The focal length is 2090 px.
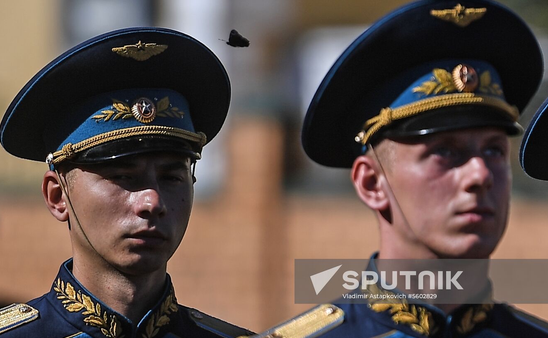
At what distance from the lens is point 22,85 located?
1270 inches

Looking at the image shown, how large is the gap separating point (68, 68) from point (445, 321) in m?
1.78

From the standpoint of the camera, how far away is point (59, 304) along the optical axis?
8.11 meters

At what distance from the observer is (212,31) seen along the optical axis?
109 ft

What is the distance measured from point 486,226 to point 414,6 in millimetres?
977

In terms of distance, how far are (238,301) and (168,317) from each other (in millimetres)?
15842

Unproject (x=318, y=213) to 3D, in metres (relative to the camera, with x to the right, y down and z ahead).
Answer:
(0.52, 0.52, 24.38)

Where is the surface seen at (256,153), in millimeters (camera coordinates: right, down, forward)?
(-205, -183, 24047)

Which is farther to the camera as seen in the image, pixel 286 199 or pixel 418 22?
pixel 286 199

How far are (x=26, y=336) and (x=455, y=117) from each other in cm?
187

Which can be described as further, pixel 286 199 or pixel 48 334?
pixel 286 199

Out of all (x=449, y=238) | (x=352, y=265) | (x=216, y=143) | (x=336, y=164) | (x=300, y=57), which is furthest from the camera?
(x=300, y=57)

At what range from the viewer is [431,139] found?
7363 millimetres

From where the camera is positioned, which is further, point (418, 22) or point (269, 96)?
point (269, 96)

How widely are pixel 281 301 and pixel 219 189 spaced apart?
1696 millimetres

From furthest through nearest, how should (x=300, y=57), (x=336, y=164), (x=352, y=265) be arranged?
(x=300, y=57)
(x=352, y=265)
(x=336, y=164)

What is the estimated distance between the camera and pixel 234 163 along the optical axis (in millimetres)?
24172

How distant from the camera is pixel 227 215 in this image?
24376 mm

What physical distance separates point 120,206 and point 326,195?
1689cm

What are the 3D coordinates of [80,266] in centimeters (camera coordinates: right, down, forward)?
(-75, 38, 815)

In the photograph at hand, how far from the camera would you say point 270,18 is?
32777 mm

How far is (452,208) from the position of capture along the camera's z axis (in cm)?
718

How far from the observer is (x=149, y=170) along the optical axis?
7.85 m
